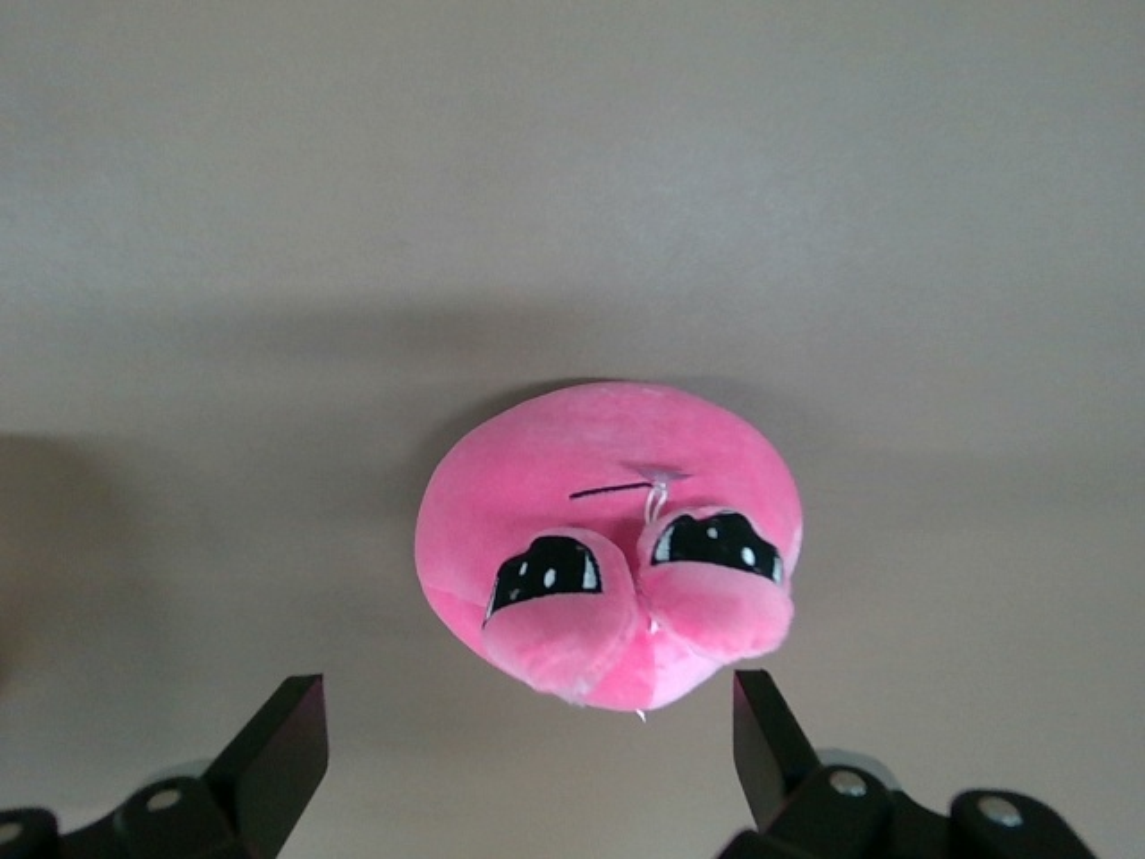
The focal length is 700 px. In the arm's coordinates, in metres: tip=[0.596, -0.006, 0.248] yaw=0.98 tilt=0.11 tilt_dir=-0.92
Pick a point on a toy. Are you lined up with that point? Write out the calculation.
Toy: pixel (610, 532)
Going straight down, the gripper lands at: (554, 535)
Offset right in the picture ≈ 0.021 m
Offset up in the picture ≈ -0.004 m
Picture right, in the arm's axes = (cos(yaw), sin(yaw)) = (cos(0.98), sin(0.98)) = (0.557, 0.830)
Picture up, in the arm's axes = (-sin(yaw), cos(yaw)) = (-0.830, 0.557)
Move = offset right × picture right + offset up × picture up = 0.021 × (0.557, 0.830) + (-0.004) × (-0.830, 0.557) = (0.015, 0.015) m
New position = tip + move = (0.596, -0.006) + (0.015, 0.015) = (0.611, 0.009) m
Distance to move = √(0.015² + 0.015²) = 0.021 m
Lined up (within 0.02 m)? 0.021 ≥ 0.02, so no
